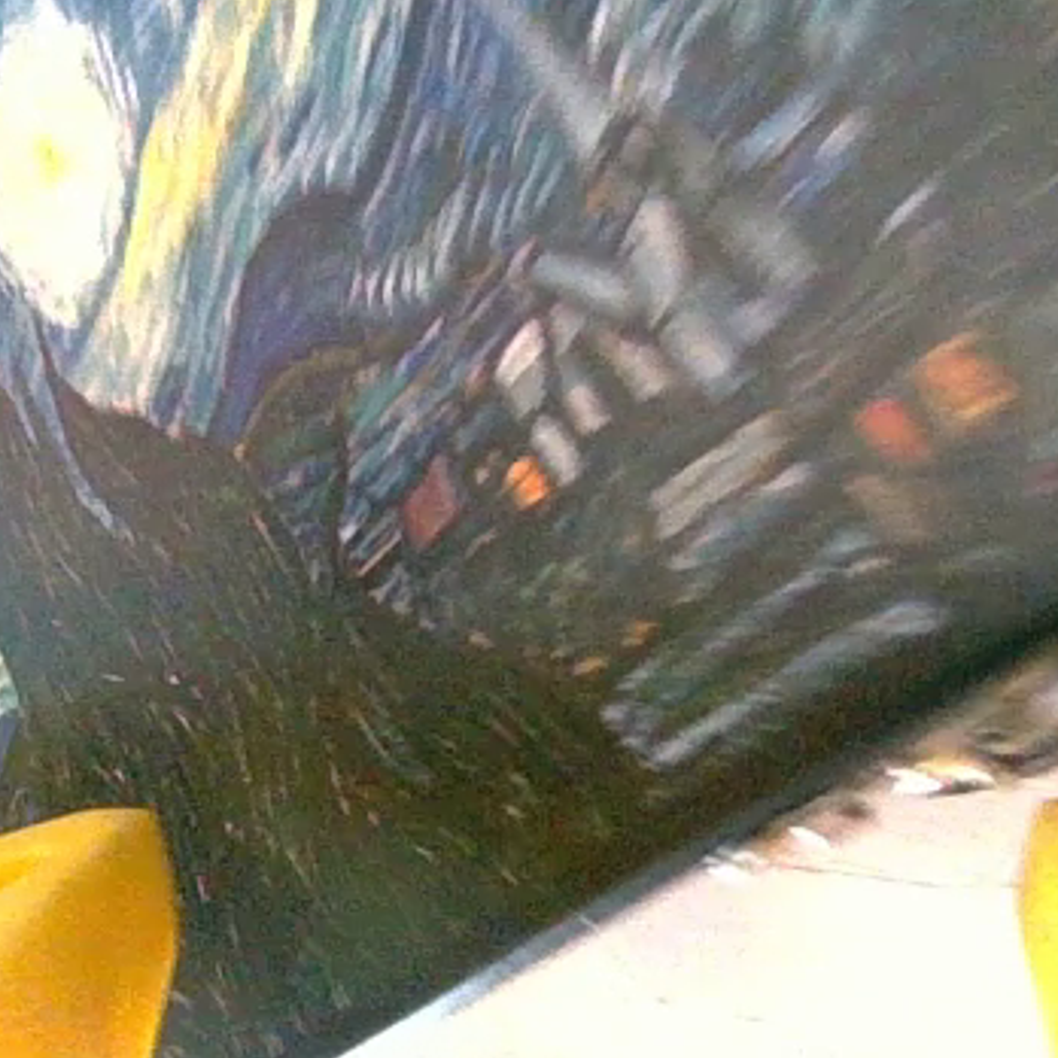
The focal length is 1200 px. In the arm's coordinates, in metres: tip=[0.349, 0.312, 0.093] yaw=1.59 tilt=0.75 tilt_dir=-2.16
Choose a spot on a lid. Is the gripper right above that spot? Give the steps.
Lid: at (530, 232)
Going straight down, the gripper lands at: (591, 867)
Gap right in the picture ≈ 0.004 m
Gap up in the picture ≈ 0.048 m
Picture right, in the arm's axes = (cos(yaw), sin(yaw)) = (cos(1.59), sin(1.59)) = (-0.019, 1.000)
Picture up, in the arm's axes = (-sin(yaw), cos(yaw)) = (-1.000, -0.019)
Move = gap right · picture right + gap up · picture up = 0.004 · (-0.019, 1.000) + 0.048 · (-1.000, -0.019) = (-0.048, 0.003) m
New position = tip + move = (0.349, 0.312) + (-0.048, 0.003) = (0.301, 0.315) m
Length of the move = √((-0.048)² + 0.003²) = 0.048 m
Lined up (within 0.02 m)? 0.048 ≥ 0.02, so no
